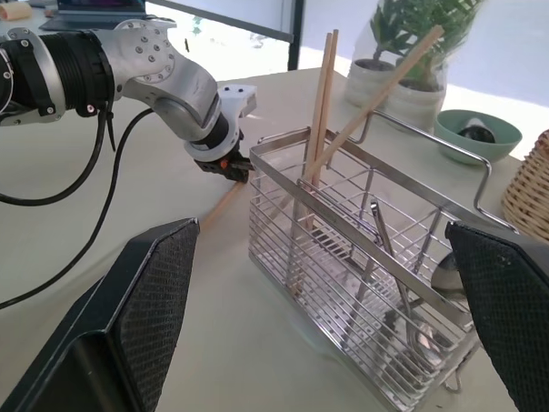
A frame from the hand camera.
- How far from the spot at pixel 43,115 is the spot at pixel 67,275, in centimeters? No need to be exact. Write numbers in words.
- Sixteen centimetres.
- quick q: the spot at pixel 423,196 farther from cam than the spot at pixel 67,275? Reply YES or NO.
- NO.
- Can you tell how far the spot at pixel 250,356 is from the camera, in centimeters? No need to be exact. Write numbers in words.
- Twenty-nine centimetres.
- Which one is closer to the lens, the spot at pixel 394,42 or the spot at pixel 43,115, in this image?
- The spot at pixel 43,115.
- Please estimate how far the spot at pixel 250,356 lies from the spot at pixel 175,278. In centimeters, please. No need to be exact. Write numbers in words.
- Twenty-four centimetres.
- Distance between the spot at pixel 423,196 and the spot at pixel 394,42 please
In centimeters, please. No need to be exact. Write numbers in words.
- Fifty-two centimetres.
- Does the gap between the lens and the spot at pixel 508,335 exceed 5 centimetres? Reply YES or NO.
- YES.
- Judge whether the spot at pixel 175,278 lies more than 20 centimetres away from the camera. Reply YES or NO.
- NO.
